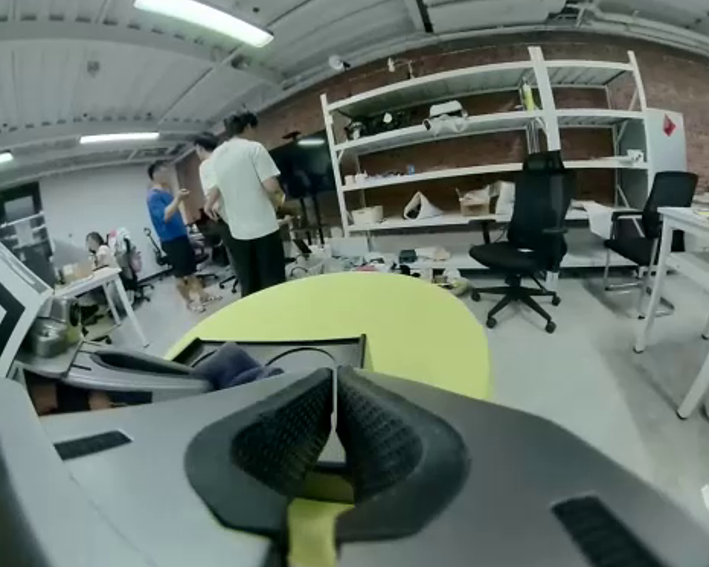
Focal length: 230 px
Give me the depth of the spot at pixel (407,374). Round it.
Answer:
1 foot
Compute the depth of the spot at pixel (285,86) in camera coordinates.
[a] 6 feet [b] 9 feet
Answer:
b
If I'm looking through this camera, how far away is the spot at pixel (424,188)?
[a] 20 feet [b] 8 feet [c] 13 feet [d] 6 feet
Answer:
b
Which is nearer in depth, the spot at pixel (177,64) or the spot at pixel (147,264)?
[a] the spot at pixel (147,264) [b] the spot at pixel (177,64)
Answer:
b
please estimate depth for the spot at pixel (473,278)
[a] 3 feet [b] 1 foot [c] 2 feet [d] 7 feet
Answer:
d
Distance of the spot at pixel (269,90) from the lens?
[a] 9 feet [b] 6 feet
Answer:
a
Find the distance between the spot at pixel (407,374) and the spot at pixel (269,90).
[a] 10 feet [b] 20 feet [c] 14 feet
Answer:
c
